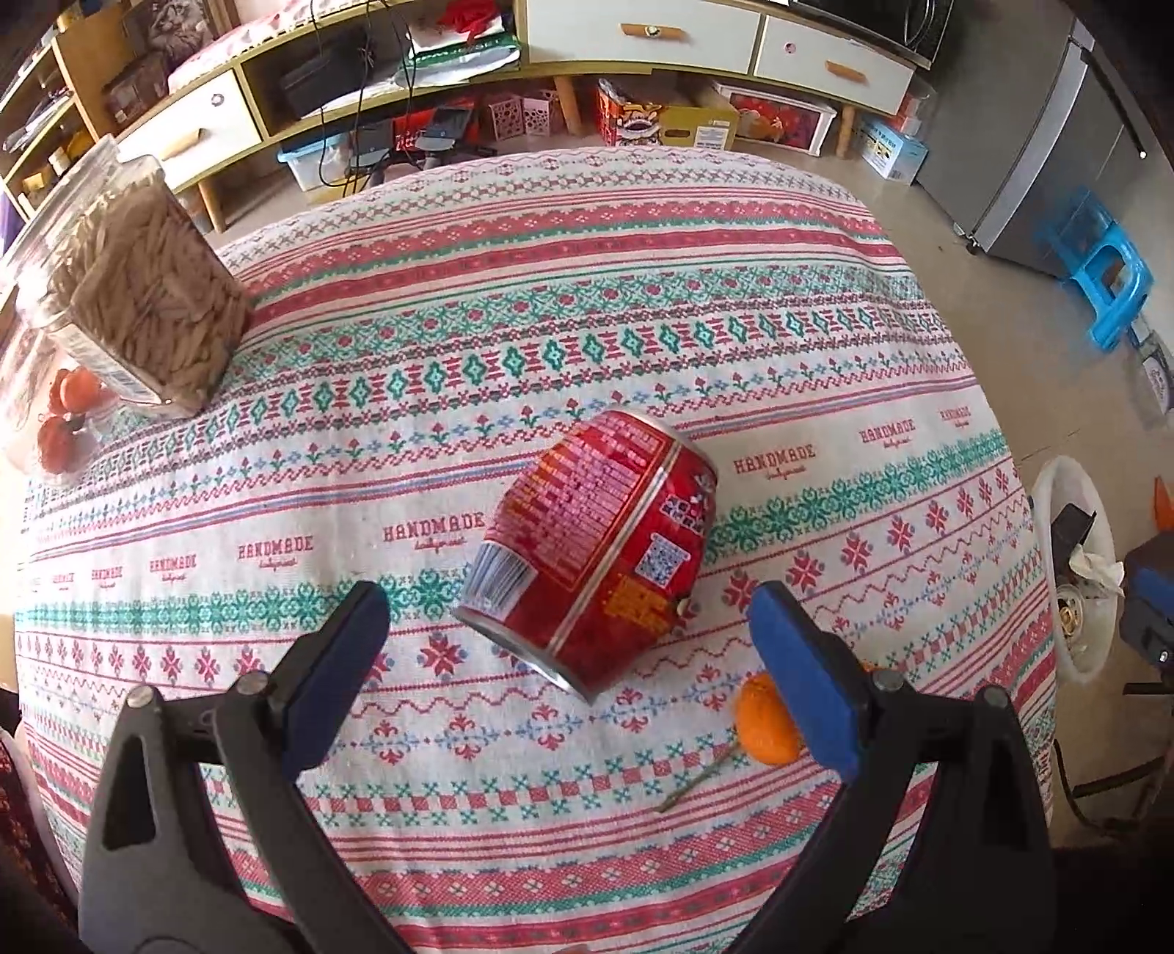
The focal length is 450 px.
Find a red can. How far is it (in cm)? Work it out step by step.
Position in the image: (595, 551)
Edges: (509, 488), (684, 603)
Span in pixels = sqrt((684 - 509)^2 + (603 - 488)^2) = 209 px
Actual span: about 6.4 cm
Depth = focal length * actual span / span in pixels = 450 * 6.4 / 209 = 13.8 cm
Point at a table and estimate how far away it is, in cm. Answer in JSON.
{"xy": [734, 309], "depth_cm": 20.3}
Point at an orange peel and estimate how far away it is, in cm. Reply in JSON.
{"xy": [767, 723], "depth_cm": 11.1}
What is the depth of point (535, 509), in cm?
13.3
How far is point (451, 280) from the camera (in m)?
0.210
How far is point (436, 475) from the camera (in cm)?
17.1
